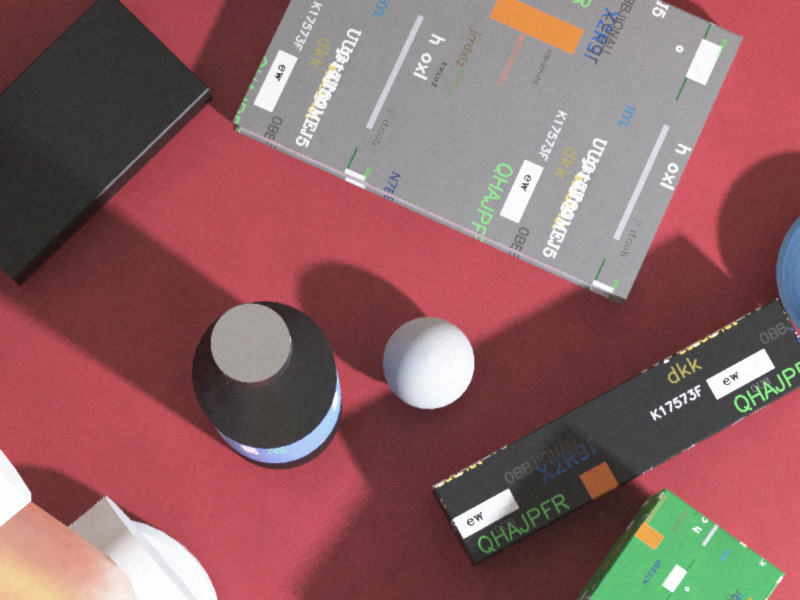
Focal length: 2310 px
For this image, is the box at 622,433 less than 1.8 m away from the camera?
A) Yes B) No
A) Yes

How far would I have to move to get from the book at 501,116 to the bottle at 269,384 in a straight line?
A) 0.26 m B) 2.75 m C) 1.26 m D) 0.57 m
A) 0.26 m

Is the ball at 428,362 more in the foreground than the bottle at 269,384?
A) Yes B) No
B) No

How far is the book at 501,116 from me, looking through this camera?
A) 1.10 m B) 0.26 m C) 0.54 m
A) 1.10 m

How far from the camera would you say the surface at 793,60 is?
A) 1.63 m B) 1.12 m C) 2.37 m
B) 1.12 m

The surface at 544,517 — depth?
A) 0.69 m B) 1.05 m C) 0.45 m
B) 1.05 m

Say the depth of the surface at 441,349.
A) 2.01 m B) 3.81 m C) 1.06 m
C) 1.06 m

